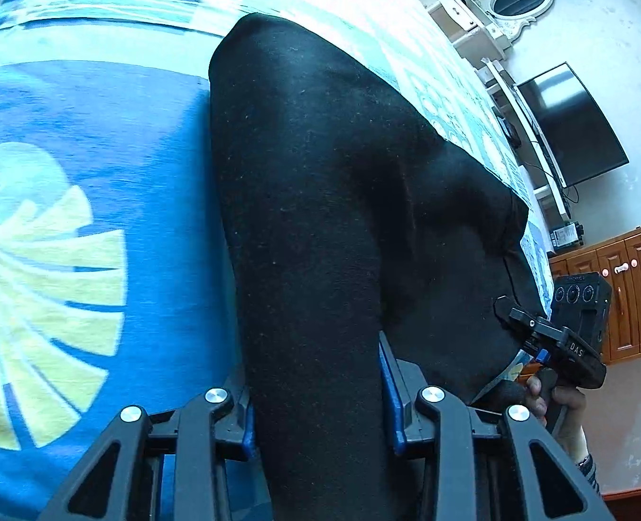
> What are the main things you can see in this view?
Bed, black garment, TV, wooden cabinet, grippers, a hand
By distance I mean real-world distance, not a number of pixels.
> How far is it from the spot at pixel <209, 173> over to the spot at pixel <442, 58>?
Approx. 77.4 cm.
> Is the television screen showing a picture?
No, it's dark
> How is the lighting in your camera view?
The scene is brightly lit, with the top of the bedding looking washed out.
